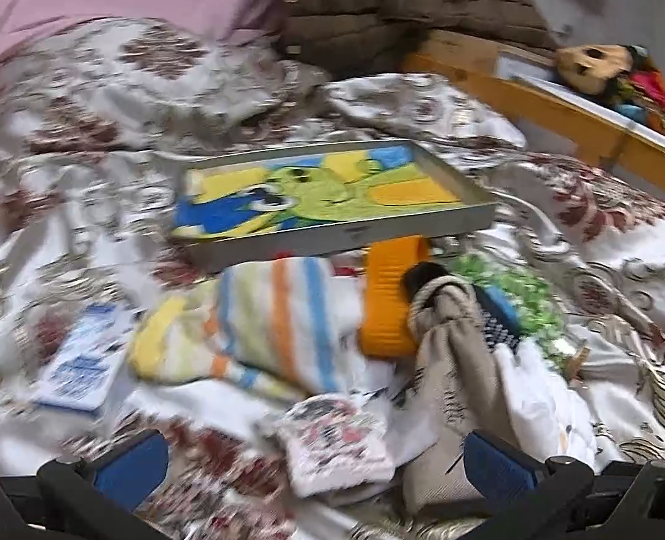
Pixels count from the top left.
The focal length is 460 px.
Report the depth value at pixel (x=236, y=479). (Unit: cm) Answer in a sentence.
Pixel (x=236, y=479) lies at roughly 24cm from the camera.
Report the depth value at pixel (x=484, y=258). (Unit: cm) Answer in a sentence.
Pixel (x=484, y=258) lies at roughly 43cm from the camera.
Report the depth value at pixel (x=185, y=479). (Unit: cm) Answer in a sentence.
Pixel (x=185, y=479) lies at roughly 23cm from the camera.
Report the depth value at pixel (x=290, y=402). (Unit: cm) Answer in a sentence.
Pixel (x=290, y=402) lies at roughly 31cm from the camera.
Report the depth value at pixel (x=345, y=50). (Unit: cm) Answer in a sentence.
Pixel (x=345, y=50) lies at roughly 96cm from the camera.
